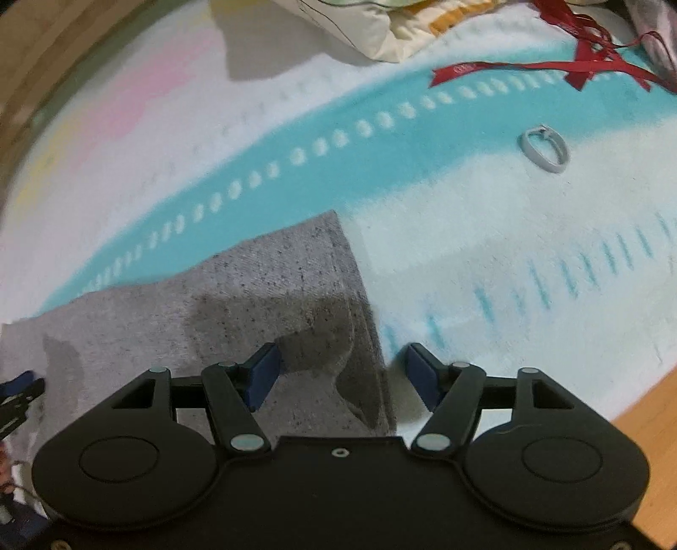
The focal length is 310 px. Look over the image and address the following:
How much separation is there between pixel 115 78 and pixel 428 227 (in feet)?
2.330

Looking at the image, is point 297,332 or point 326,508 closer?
point 326,508

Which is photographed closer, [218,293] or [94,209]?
[218,293]

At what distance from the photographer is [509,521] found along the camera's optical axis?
0.036 metres

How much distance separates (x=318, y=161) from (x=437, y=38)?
0.163m

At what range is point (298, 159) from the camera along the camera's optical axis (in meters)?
0.212

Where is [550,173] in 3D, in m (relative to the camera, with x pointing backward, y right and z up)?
(-0.167, 0.134, 0.074)

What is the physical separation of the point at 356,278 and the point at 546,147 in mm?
158

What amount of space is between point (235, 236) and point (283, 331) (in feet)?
0.279

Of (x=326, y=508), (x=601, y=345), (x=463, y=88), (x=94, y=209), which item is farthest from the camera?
(x=94, y=209)

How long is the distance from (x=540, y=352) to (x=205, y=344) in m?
0.194

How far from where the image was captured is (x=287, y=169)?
0.697 feet

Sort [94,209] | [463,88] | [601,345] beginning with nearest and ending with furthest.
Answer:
[601,345] → [463,88] → [94,209]

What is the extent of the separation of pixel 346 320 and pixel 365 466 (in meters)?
0.109

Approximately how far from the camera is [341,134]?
0.683 feet

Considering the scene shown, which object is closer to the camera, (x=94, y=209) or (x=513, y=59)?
(x=513, y=59)

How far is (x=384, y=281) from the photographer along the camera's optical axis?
17.8 centimetres

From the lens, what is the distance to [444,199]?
181 millimetres

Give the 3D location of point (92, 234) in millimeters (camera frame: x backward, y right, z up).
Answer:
(-273, -284, 60)

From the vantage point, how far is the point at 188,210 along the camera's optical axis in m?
0.230

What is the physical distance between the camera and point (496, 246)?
6.62 inches

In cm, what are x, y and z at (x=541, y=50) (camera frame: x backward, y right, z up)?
(-18.0, 17.2, 20.7)

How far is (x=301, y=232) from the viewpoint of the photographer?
18.5 centimetres
